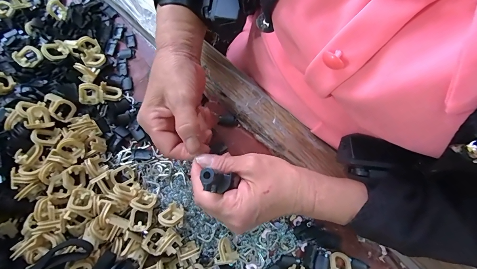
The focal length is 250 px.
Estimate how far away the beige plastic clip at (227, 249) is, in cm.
26.2
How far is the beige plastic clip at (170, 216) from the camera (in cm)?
26.3
